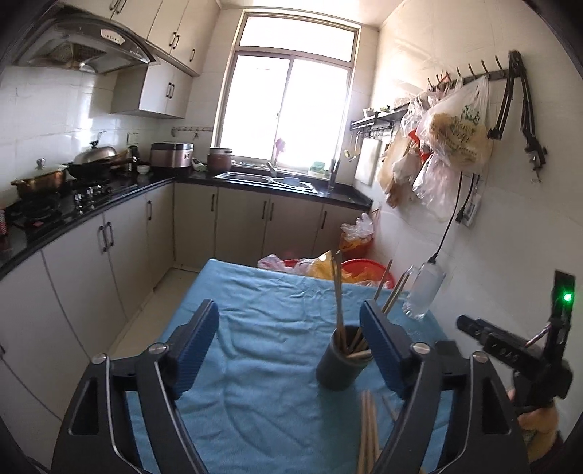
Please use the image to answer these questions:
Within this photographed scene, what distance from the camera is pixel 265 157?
1.986 meters

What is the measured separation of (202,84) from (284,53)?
81.8 cm

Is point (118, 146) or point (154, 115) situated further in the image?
point (154, 115)

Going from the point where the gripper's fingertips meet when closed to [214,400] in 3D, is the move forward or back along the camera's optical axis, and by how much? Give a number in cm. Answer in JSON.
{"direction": "forward", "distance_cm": 13.9}

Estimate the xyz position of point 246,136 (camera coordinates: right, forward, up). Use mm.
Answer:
(-404, 1906, 990)

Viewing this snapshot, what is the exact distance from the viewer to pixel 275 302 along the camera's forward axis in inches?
20.86

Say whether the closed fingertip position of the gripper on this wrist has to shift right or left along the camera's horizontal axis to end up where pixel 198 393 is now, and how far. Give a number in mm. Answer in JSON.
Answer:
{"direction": "left", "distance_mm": 144}

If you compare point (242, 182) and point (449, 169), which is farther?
point (242, 182)

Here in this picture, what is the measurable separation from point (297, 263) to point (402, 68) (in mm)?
1488

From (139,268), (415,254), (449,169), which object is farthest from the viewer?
(139,268)

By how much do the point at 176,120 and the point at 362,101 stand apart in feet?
5.673

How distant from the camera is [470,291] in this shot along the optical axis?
53.1 centimetres

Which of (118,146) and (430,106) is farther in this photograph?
(118,146)

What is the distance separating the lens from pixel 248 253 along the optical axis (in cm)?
165.5

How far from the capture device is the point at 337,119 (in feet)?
5.965

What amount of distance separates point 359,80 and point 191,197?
176.5 centimetres

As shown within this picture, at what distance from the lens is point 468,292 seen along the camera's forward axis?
542mm

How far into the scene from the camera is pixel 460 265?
606 mm

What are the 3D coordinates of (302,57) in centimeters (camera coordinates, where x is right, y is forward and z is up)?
(11.4, 156.1, 173.0)

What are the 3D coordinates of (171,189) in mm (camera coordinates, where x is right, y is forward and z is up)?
(-842, 1402, 376)

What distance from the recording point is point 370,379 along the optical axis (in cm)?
35.4

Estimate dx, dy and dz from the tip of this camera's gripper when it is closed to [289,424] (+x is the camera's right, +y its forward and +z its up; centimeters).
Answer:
(-0.1, 12.6, -23.9)

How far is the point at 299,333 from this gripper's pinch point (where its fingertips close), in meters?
0.357

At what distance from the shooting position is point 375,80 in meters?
1.518

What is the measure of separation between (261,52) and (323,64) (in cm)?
60.0

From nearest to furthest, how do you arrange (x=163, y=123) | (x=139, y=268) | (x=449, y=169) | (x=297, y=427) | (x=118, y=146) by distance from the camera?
(x=297, y=427) < (x=449, y=169) < (x=139, y=268) < (x=118, y=146) < (x=163, y=123)

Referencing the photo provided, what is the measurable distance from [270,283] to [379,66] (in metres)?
2.035
